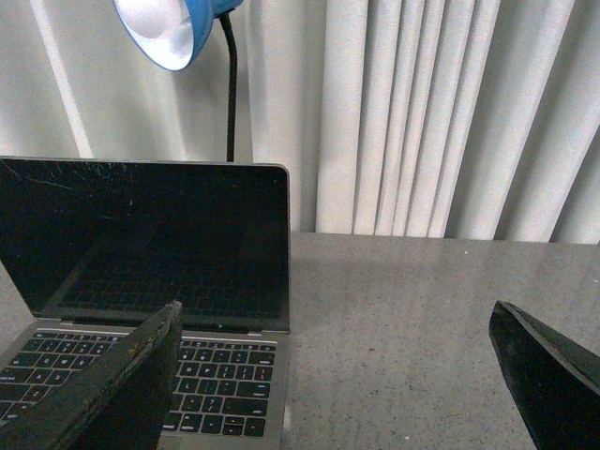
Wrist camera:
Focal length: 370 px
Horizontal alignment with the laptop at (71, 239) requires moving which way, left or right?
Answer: Going by the photo, left.
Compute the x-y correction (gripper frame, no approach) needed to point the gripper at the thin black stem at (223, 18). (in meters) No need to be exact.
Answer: It's 0.10 m left and 0.07 m up.
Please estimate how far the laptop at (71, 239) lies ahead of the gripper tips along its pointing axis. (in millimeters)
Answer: The laptop at (71, 239): 230 mm.
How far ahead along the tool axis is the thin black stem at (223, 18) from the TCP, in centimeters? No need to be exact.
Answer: 40 cm in the pointing direction.
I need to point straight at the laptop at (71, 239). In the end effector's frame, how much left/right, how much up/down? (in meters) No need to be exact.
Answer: Go 0.23 m left and 0.12 m down.
